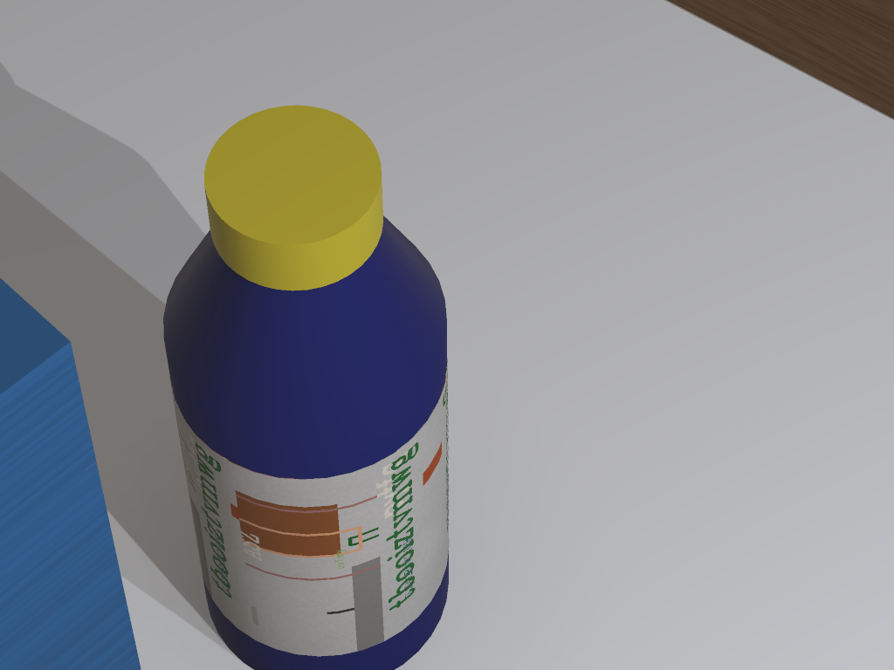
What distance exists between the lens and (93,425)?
0.582 meters

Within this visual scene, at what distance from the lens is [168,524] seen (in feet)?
1.861

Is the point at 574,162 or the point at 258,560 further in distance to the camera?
the point at 574,162

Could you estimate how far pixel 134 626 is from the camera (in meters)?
0.553

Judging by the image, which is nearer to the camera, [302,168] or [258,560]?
[302,168]

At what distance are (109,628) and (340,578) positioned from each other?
0.416 feet

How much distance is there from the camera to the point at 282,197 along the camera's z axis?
0.441 meters

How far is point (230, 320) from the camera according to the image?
457 mm

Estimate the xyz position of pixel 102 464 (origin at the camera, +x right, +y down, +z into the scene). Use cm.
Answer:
(-7.5, 2.8, 57.6)

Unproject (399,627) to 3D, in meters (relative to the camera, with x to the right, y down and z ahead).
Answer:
(-0.010, 0.059, 0.534)

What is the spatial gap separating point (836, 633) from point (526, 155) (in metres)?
0.143

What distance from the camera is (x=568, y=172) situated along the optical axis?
0.622 m

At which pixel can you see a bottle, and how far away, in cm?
[312,402], 46.1 cm

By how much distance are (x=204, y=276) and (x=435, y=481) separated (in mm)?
71

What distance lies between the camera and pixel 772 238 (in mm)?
610

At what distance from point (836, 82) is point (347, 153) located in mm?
1267

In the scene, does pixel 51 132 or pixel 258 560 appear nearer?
pixel 258 560

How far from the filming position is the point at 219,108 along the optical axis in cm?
63.3
